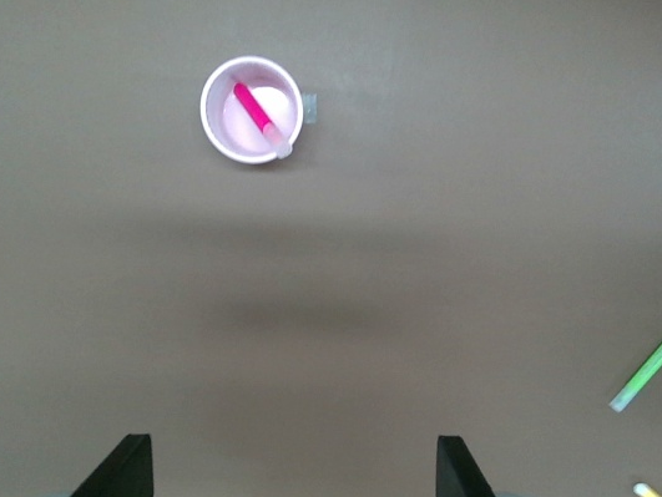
Input: Work out how far the pink cup located at (217, 128) is from the camera's viewpoint.
Output: 19 inches
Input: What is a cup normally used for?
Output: A cup is normally used for holding drinks.
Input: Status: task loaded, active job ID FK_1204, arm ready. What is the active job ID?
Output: FK_1204
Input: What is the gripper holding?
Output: The gripper isn't holding anything; its jaws are open and empty.
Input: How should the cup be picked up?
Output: Gently by the rim, keeping it upright.
Input: What is the Euclidean distance between the point at (340, 496) and the pink cup located at (217, 128)?
Output: 20 inches
